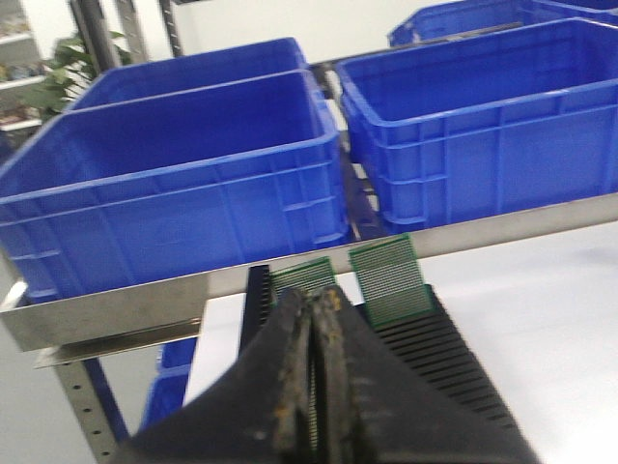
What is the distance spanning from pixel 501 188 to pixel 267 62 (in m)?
0.652

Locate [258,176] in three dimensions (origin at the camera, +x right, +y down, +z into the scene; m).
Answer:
(-0.058, -0.038, 0.533)

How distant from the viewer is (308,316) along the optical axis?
0.110 meters

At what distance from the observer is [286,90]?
0.793m

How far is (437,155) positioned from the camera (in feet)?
1.797

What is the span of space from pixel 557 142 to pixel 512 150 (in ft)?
0.178

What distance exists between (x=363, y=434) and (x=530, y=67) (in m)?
0.886

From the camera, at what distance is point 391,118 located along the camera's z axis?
2.723 feet

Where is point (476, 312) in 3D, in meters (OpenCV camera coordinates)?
(0.168, 0.103, 0.479)

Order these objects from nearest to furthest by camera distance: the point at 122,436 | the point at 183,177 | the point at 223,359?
the point at 223,359, the point at 183,177, the point at 122,436

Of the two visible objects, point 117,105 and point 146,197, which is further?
point 117,105

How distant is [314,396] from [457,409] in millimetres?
43

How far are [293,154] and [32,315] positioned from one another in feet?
1.255

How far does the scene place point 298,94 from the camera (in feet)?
2.611

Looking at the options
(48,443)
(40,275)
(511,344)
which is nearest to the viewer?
(511,344)

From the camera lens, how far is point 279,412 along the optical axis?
0.066 meters

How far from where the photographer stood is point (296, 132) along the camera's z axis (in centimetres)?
82.9

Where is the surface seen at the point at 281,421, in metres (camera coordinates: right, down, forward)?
(-0.004, 0.028, 0.064)

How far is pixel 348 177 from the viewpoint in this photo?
29.37 inches

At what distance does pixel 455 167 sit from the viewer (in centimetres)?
56.0

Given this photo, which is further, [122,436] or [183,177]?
[122,436]

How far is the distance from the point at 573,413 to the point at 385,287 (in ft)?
0.558

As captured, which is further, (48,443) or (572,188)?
(48,443)
